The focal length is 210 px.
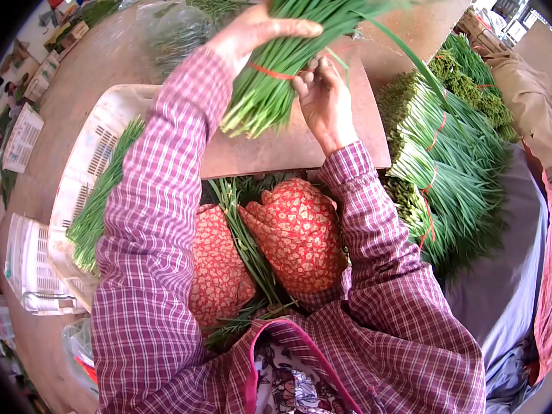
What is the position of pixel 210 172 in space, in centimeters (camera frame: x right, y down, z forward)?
(-13.4, -7.0, 41.4)

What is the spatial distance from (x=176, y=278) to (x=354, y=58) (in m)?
0.610

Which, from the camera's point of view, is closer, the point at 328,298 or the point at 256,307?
the point at 328,298

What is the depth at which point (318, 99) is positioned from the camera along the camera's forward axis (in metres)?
0.262

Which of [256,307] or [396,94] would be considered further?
[396,94]

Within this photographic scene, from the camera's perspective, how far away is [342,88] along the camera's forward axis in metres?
0.228

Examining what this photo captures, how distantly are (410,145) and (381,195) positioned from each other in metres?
0.210

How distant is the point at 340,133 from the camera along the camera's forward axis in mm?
244

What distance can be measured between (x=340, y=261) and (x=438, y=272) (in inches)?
17.19

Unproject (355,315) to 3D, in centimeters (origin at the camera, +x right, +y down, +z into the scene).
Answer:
(11.4, 15.7, 26.4)

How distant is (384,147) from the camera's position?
38.6cm

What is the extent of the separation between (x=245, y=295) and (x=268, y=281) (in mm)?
57

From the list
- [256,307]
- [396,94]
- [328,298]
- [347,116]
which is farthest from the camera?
[396,94]

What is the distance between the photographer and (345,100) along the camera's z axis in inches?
9.24

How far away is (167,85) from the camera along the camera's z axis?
16.3cm

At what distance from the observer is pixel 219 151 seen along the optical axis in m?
0.419

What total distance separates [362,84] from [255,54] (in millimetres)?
316

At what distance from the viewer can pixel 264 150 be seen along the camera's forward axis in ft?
1.328

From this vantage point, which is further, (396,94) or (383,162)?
(396,94)

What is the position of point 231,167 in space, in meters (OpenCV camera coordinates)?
(-0.087, -0.078, 0.407)

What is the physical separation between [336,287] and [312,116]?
290 millimetres

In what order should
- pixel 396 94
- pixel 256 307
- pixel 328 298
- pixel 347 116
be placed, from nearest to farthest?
pixel 347 116
pixel 328 298
pixel 256 307
pixel 396 94

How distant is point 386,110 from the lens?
0.601 m
